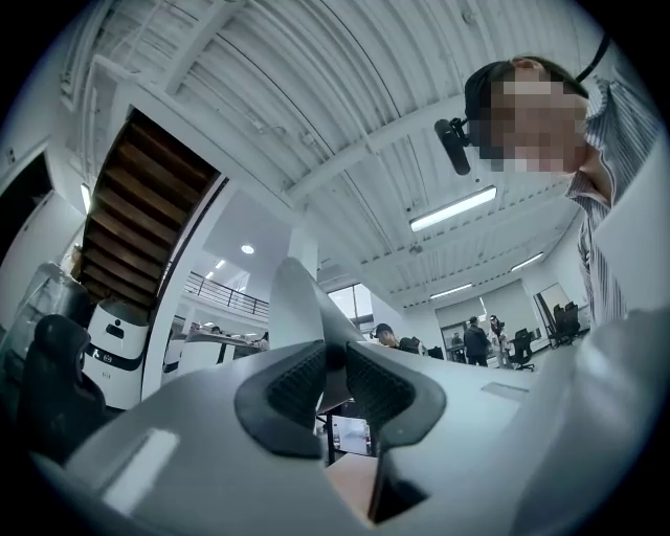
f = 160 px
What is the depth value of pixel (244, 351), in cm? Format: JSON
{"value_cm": 108.6}
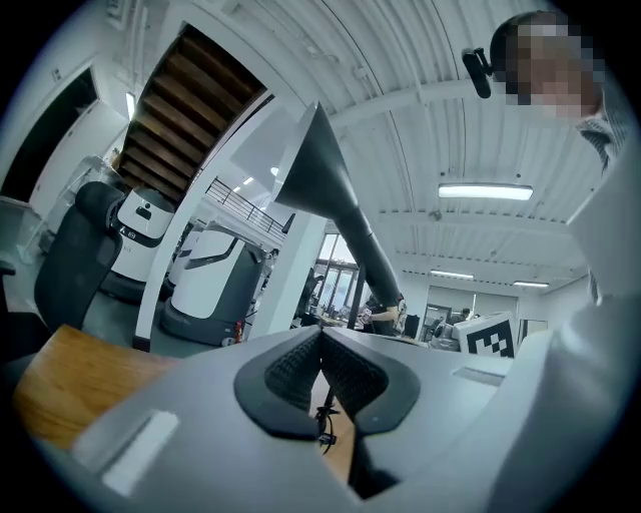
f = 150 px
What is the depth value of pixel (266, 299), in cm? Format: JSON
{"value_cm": 117.8}
